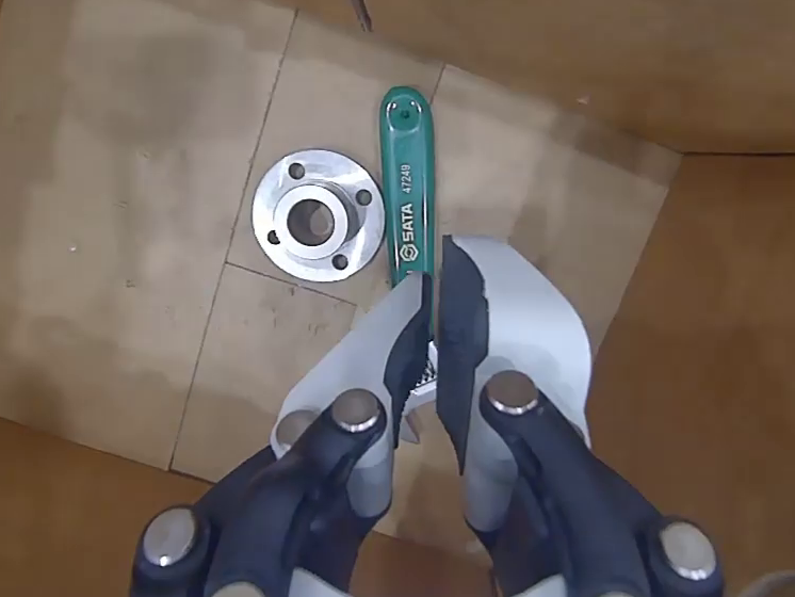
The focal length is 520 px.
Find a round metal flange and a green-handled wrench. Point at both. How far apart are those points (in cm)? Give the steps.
Round metal flange: pixel (315, 218), depth ≈ 22.4 cm
Green-handled wrench: pixel (406, 183), depth ≈ 21.1 cm
Gap in the image plane ≈ 4.2 cm
Depth gap = 22.4 - 21.1 = 1.3 cm
Distance = √(gap in the image plane² + depth gap²) = √(4.2² + 1.3²) = 4.4 cm
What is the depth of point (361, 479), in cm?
8.7
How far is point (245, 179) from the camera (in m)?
0.219
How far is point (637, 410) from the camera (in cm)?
19.9
